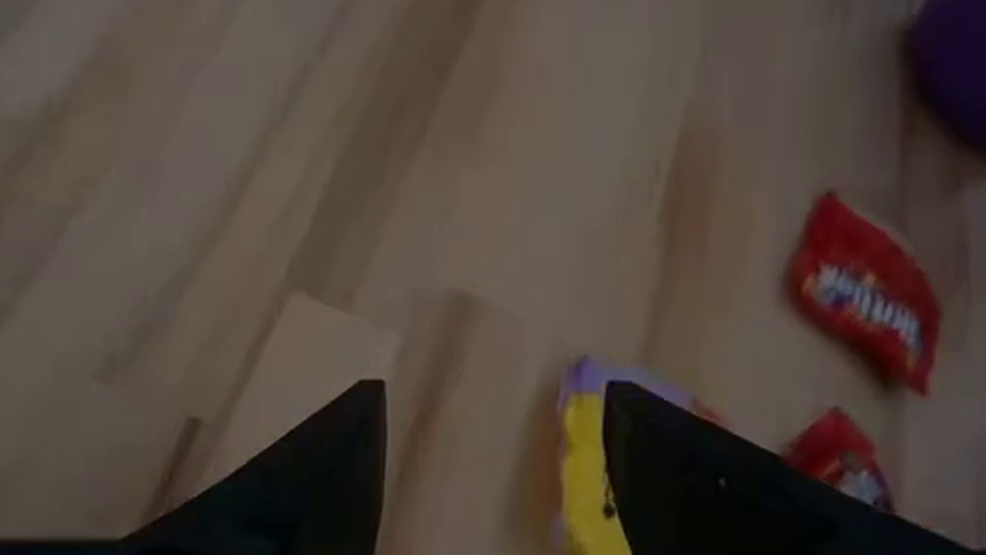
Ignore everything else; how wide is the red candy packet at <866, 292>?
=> 3.2 in
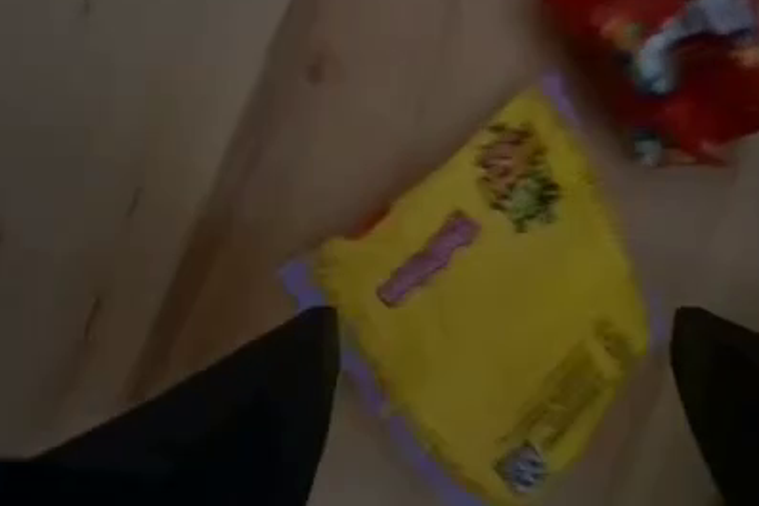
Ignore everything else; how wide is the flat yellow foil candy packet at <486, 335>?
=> 2.6 in
